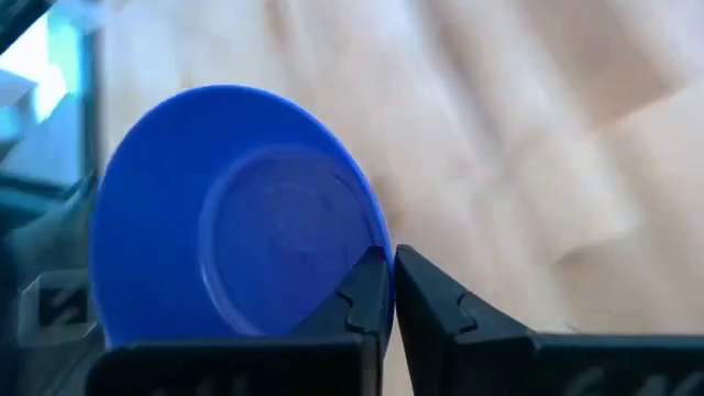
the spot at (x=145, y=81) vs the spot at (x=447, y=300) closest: the spot at (x=447, y=300)
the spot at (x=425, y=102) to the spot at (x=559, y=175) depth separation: 1.6 inches
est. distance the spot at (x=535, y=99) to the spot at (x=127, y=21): 17.0 inches
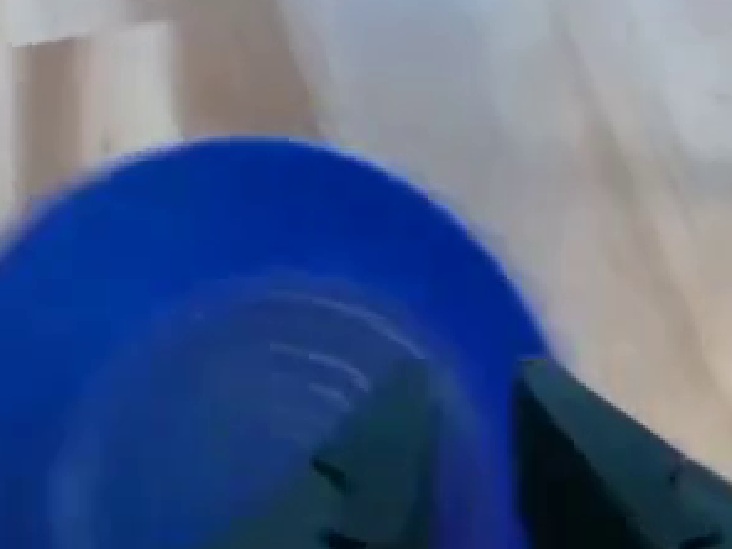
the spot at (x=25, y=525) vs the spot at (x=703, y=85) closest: the spot at (x=25, y=525)
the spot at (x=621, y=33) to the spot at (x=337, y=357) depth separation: 2.5 inches
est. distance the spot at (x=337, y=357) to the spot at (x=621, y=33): 5.1 inches
